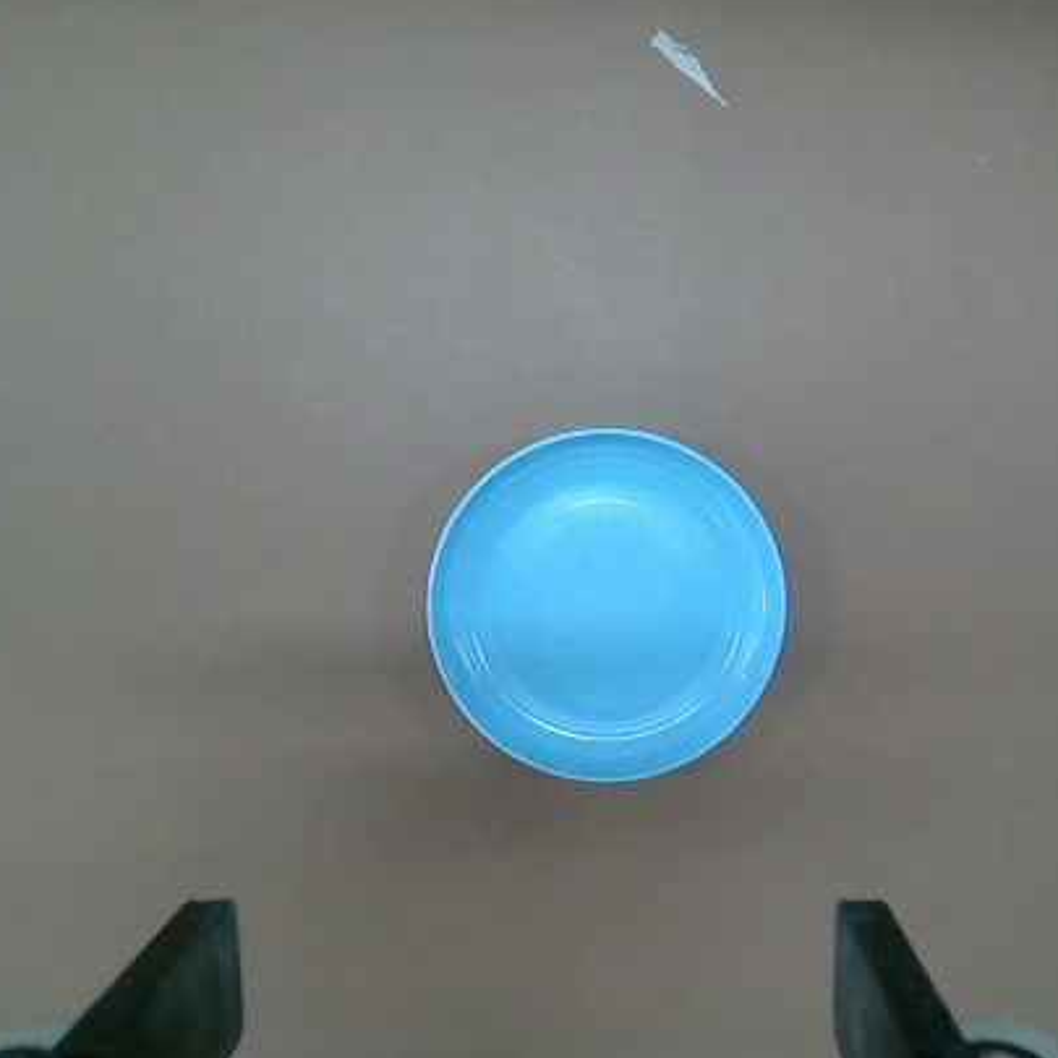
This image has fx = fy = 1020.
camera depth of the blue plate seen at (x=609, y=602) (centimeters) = 58
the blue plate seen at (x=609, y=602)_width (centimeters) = 20
